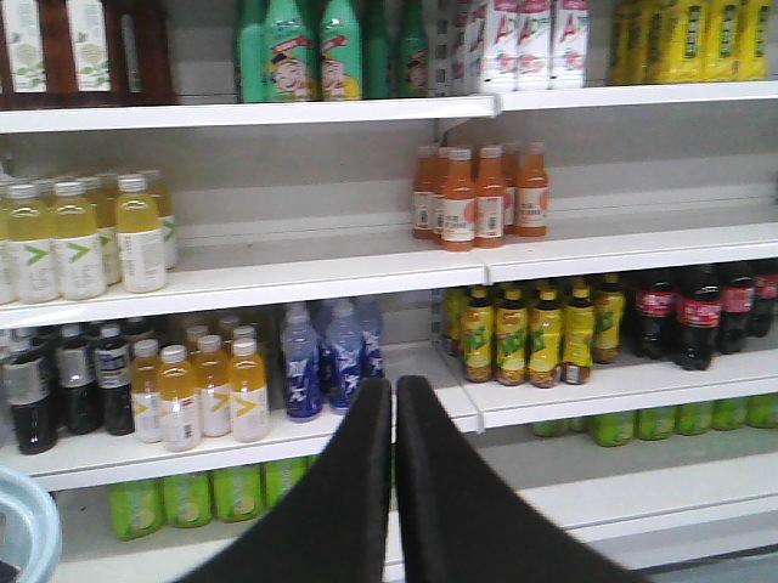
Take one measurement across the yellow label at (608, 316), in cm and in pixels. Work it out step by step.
Actual size ≈ 12.4 cm
Edges: (608, 348), (609, 293)
Size in the image = √((609 − 608)² + (348 − 293)²) = 55 px
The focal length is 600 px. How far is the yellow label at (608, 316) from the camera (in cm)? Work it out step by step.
Depth = focal length × actual size / size in the image = 600 × 12.4 / 55 = 135.3 cm
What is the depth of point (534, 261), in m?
1.106
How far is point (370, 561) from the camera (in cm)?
6.2
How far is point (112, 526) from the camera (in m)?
1.274
